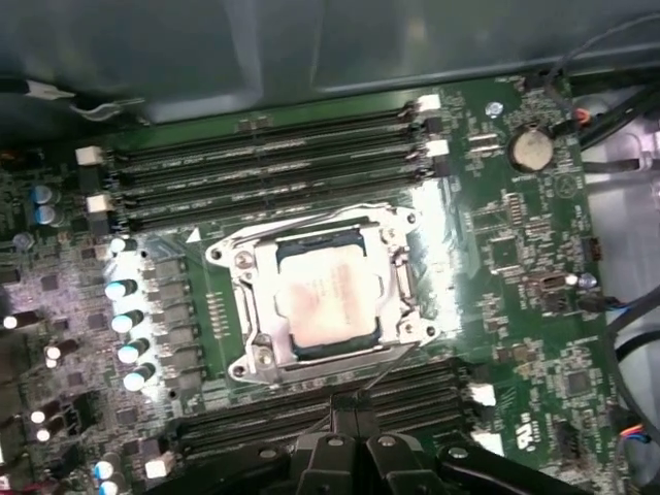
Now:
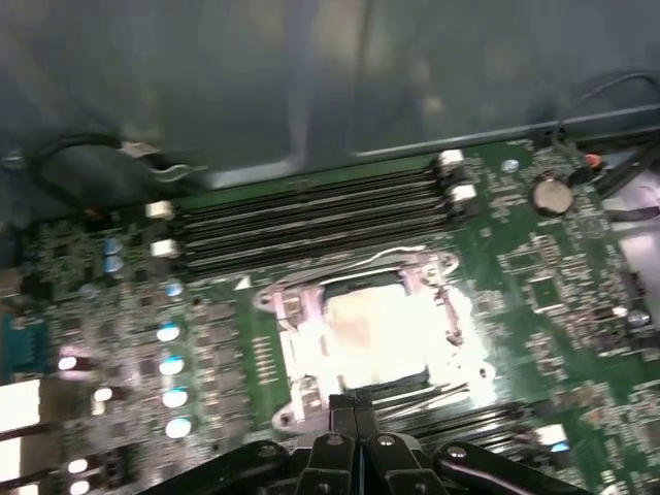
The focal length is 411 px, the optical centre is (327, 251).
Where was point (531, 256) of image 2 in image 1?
[497, 215]
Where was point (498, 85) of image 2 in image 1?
[494, 26]
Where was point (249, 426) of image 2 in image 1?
[205, 376]
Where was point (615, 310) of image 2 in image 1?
[567, 279]
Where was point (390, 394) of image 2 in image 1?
[341, 351]
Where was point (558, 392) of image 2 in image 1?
[498, 348]
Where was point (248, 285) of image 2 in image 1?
[198, 238]
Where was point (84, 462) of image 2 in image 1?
[45, 413]
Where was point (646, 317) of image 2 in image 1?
[594, 281]
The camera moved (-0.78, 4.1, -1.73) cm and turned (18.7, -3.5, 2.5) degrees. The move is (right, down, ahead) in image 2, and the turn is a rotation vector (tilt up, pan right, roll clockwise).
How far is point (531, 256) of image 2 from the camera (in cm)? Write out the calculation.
Same point in image 1: (497, 215)
Lens distortion: small
With the camera's turn undone = (497, 215) rotated by (-18.7, 3.5, -2.5) degrees = (533, 344)
Parallax in y = 344 - 256 = 88 px
Pixels from centre = 344 - 251 = 93 px
Depth = (focal length · move down - pixels from centre · move ahead) / parallax = (411 · 4.1 - 93 · (-1.73)) / 88 = (1685.1 - (-160.89)) / 88 = 1845.99 / 88 = 21.0 cm
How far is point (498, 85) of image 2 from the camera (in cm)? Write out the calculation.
Same point in image 1: (494, 26)
Lens distortion: small
With the camera's turn undone = (494, 26) rotated by (-18.7, 3.5, -2.5) degrees = (497, 169)
Parallax in y = 169 - 85 = 84 px
Pixels from centre = 169 - 251 = -82 px
Depth = (focal length · move down - pixels from centre · move ahead) / parallax = (411 · 4.1 - (-82) · (-1.73)) / 84 = (1685.1 - 141.86) / 84 = 1543.24 / 84 = 18.4 cm
